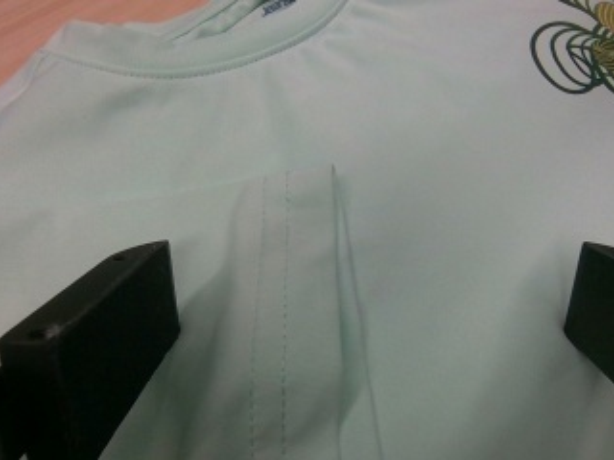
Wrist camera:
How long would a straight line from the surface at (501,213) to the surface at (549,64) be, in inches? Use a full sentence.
The surface at (549,64) lies at a distance from the surface at (501,213) of about 2.3 in.
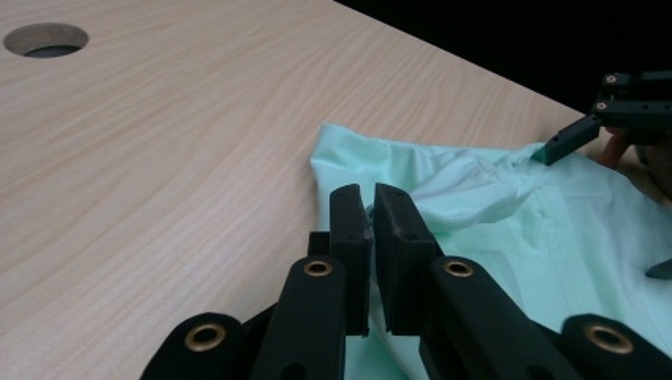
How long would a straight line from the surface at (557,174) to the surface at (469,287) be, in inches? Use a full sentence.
The surface at (469,287) lies at a distance from the surface at (557,174) of about 9.0 in.
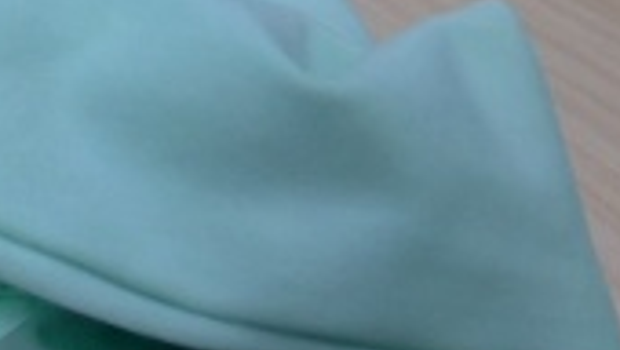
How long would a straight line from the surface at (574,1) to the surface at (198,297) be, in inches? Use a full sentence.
The surface at (198,297) lies at a distance from the surface at (574,1) of about 5.9 in.
